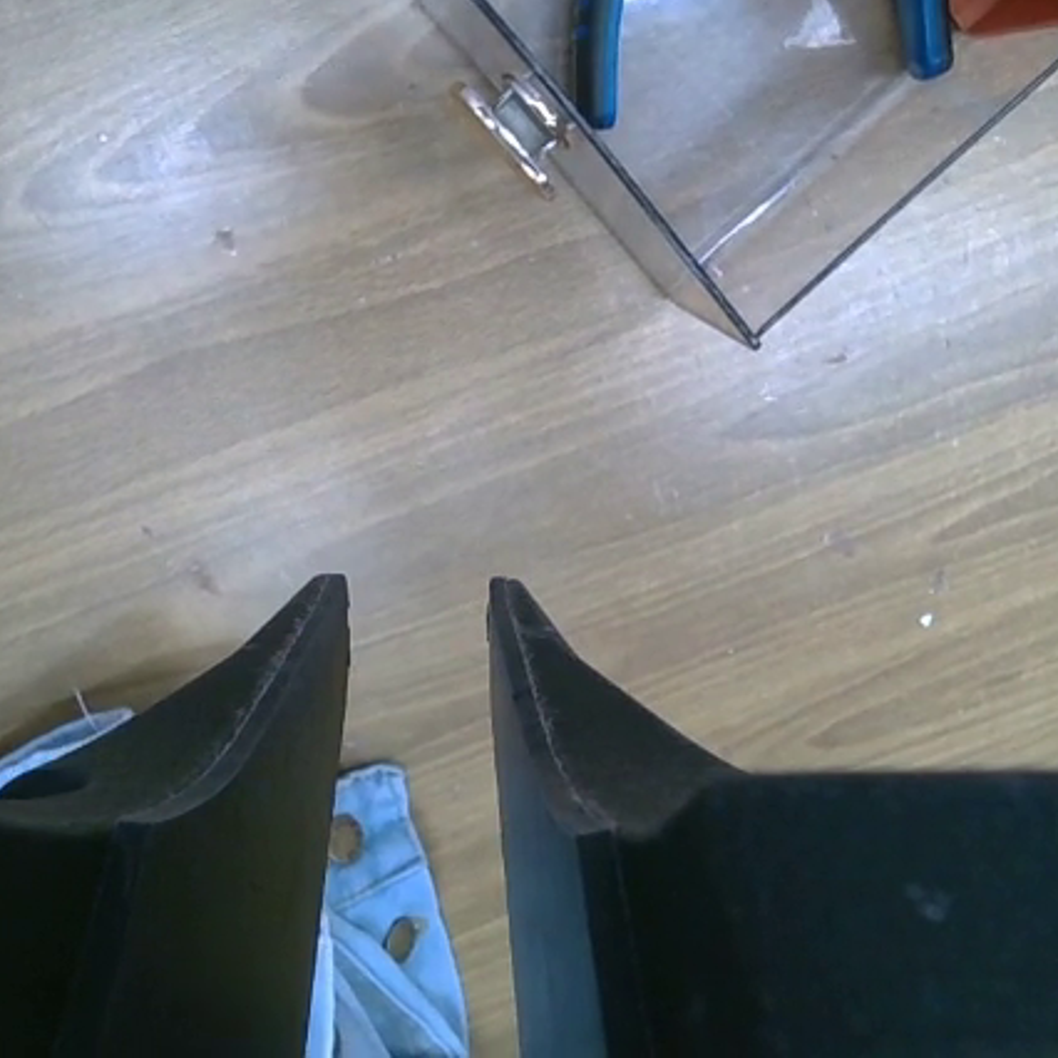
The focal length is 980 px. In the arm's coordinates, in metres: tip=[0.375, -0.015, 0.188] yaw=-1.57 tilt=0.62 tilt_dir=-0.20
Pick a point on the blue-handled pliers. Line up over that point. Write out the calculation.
Blue-handled pliers: at (594, 33)
Where the gripper would land: (364, 391)
Offset right in the picture ≈ 0.065 m
Offset up in the picture ≈ 0.103 m
Picture right, in the arm's axes = (cos(yaw), sin(yaw)) = (cos(-1.57), sin(-1.57)) = (0.001, -1.000)
Picture up, in the arm's axes = (-sin(yaw), cos(yaw)) = (1.000, 0.001)
Move = offset right × picture right + offset up × picture up = 0.065 × (0.001, -1.000) + 0.103 × (1.000, 0.001) = (0.103, -0.065) m
Goal = tip + move = (0.375, -0.015) + (0.103, -0.065) = (0.478, -0.080) m
Length of the move = √(0.103² + (-0.065)²) = 0.122 m
Lined up before moving (within 0.02 m)? 0.122 ≥ 0.02, so no
